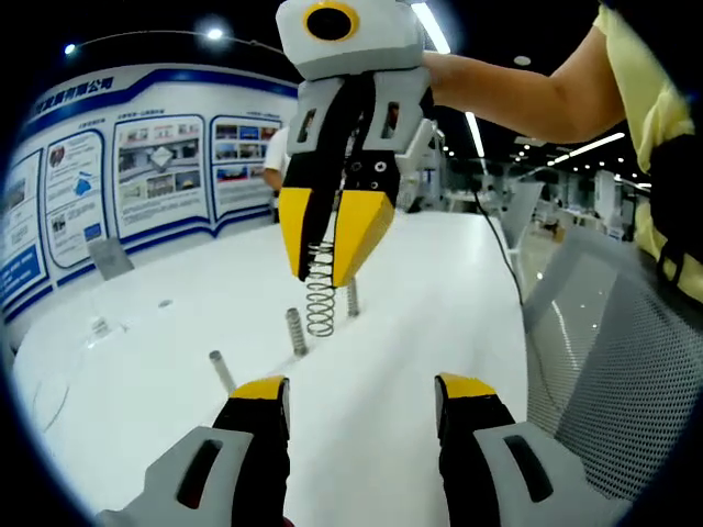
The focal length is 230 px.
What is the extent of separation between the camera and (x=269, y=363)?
0.762 ft

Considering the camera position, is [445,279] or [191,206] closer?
[445,279]

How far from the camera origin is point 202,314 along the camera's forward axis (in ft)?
1.081

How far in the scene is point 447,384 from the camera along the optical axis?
0.090 m

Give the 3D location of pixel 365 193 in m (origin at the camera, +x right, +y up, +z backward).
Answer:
(0.003, 0.033, -0.098)

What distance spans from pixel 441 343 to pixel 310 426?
6.88 inches

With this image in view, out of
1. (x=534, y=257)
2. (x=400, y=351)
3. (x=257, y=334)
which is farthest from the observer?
(x=534, y=257)

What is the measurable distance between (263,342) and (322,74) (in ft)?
0.941

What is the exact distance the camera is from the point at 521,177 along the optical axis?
13.447 ft

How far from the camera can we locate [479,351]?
0.231 m

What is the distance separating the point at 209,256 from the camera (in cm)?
68.9

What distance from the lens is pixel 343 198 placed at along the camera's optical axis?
0.333ft

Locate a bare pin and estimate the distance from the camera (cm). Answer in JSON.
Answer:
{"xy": [222, 372], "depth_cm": 16.2}

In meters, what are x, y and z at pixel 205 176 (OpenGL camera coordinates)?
(-1.404, 0.865, -1.692)

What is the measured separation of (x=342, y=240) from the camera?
10.3 centimetres

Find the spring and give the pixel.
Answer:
[320, 309]

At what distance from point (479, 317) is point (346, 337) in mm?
190

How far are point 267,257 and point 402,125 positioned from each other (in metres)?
0.607

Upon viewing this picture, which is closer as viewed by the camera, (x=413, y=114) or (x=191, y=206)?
(x=413, y=114)
